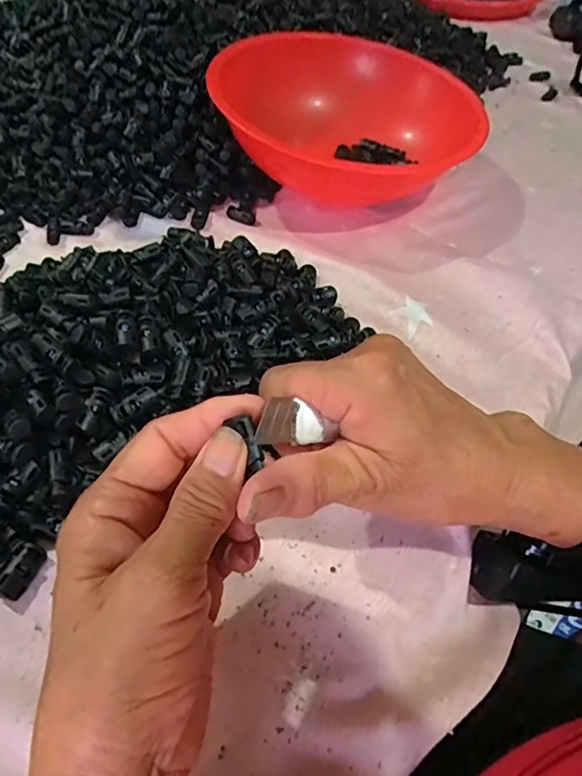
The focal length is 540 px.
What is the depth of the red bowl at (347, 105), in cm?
50.7
